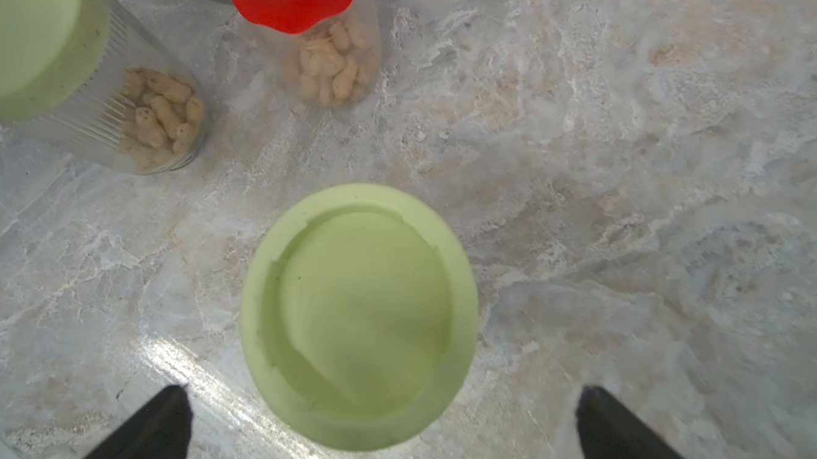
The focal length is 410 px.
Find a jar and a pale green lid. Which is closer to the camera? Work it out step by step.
Jar: at (27, 46), depth ≈ 17.8 cm
Pale green lid: at (360, 306), depth ≈ 14.1 cm
Compare the depths: 14.1 < 17.8
Answer: pale green lid
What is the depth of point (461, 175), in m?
0.282
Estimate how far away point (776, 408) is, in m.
0.235
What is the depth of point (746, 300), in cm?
25.0
